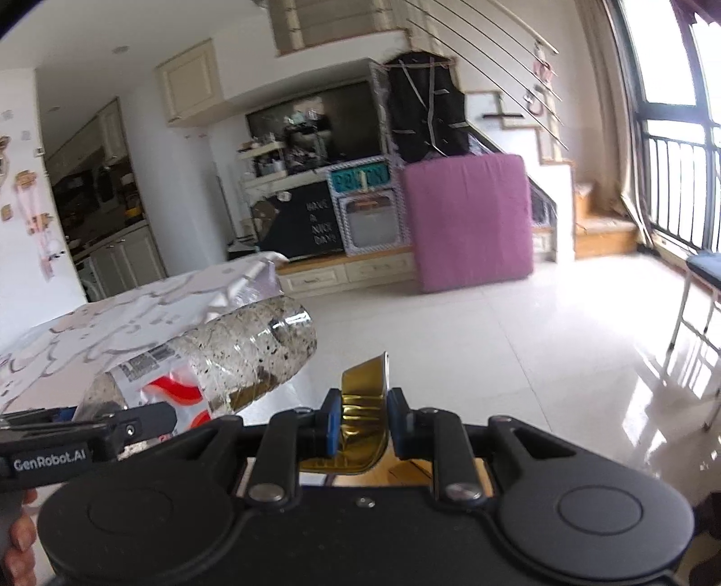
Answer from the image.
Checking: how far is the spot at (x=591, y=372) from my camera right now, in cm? 113.7
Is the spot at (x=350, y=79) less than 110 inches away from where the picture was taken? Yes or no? yes
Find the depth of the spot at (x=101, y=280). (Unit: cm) 234.8
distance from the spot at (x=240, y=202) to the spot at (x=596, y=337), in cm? 256.8
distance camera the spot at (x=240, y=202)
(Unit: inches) 96.1
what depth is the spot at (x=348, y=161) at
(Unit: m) 1.873
